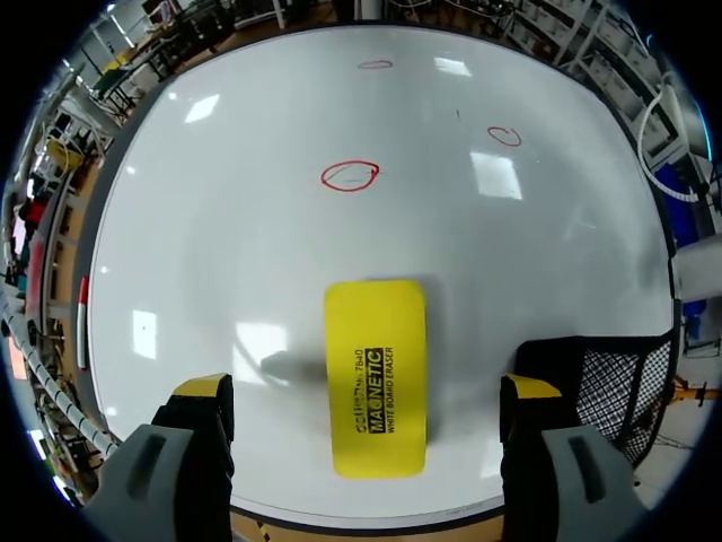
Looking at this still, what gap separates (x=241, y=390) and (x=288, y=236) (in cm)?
10.8

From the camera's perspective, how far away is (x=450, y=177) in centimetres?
15.3

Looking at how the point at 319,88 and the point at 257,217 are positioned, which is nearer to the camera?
the point at 257,217

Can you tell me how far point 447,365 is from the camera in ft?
0.431

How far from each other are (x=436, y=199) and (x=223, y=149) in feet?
0.612

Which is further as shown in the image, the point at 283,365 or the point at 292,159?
the point at 292,159

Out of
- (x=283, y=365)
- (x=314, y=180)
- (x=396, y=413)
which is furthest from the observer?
(x=314, y=180)

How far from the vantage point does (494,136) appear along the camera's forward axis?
0.161 m

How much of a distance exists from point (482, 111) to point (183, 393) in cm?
29.0

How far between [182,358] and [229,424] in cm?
10.9

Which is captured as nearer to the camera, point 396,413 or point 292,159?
point 396,413

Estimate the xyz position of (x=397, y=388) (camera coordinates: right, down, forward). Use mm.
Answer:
(15, 54, 105)

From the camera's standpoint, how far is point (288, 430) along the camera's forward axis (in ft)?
0.411

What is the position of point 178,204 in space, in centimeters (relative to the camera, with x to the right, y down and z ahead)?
(-16.7, -6.4, 15.6)

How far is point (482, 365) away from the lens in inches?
5.14

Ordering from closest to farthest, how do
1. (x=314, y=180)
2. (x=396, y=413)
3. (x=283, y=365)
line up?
(x=396, y=413), (x=283, y=365), (x=314, y=180)

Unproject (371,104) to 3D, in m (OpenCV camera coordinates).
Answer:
(0.004, -0.149, 0.167)

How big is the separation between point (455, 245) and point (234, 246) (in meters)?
0.149

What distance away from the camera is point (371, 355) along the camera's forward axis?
0.109 meters

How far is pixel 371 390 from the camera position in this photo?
4.16 inches

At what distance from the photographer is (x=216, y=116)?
0.175m

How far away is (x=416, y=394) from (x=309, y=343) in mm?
69

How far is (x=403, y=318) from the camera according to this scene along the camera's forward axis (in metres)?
0.111
